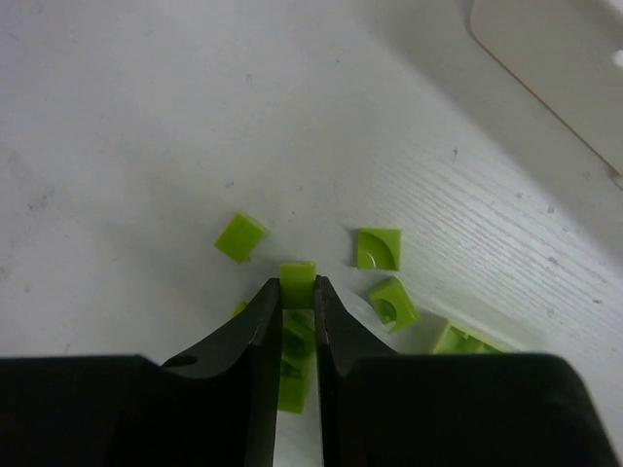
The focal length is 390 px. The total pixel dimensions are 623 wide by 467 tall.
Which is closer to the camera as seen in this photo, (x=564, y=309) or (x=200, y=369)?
(x=200, y=369)

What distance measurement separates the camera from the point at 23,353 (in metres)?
0.164

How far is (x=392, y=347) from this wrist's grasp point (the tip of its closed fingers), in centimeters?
4.6

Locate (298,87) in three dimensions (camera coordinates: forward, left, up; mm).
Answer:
(157, 6, 61)

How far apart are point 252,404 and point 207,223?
0.101 meters

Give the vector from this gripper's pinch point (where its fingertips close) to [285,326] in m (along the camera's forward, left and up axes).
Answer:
(0.000, 0.006, -0.016)

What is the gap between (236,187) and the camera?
15.9 centimetres

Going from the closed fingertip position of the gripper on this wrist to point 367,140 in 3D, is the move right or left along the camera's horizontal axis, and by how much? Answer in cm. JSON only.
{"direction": "right", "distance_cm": 2.7}

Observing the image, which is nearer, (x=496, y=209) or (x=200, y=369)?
(x=200, y=369)

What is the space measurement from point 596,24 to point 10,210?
0.220 metres

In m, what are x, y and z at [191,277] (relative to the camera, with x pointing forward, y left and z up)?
(0.160, 0.051, -0.017)

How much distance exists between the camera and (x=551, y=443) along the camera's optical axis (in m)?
0.029

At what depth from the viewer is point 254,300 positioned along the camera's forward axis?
0.117 m

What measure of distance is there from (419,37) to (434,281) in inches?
3.88

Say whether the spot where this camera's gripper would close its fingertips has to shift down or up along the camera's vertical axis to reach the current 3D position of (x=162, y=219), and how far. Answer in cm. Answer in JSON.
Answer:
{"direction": "up", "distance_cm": 2.6}

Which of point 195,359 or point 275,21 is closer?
point 195,359

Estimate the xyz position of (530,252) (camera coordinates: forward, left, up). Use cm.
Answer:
(15.1, -8.6, -0.6)

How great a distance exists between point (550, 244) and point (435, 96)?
0.074m

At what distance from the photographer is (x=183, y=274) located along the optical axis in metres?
0.160

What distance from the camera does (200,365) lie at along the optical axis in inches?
2.74

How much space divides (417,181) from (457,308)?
5.3 cm

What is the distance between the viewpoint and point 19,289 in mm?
165

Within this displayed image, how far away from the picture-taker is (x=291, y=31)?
15.7 centimetres

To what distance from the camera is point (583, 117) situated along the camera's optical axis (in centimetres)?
13.3
